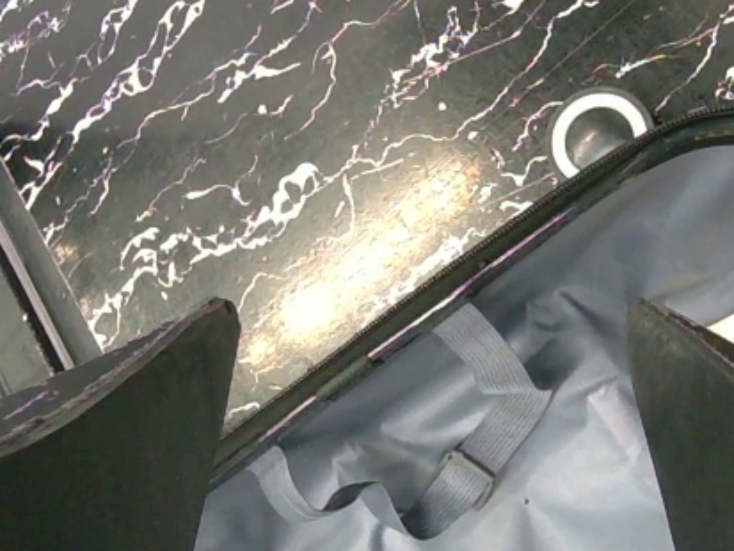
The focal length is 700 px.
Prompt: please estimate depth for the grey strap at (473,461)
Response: I'd say 35.5 cm.

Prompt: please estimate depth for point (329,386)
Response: I'd say 29.9 cm.

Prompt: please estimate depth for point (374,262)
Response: I'd say 42.4 cm.

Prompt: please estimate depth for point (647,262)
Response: I'd say 31.5 cm.

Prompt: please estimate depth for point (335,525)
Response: I'd say 39.0 cm.

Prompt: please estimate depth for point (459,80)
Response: I'd say 40.8 cm.

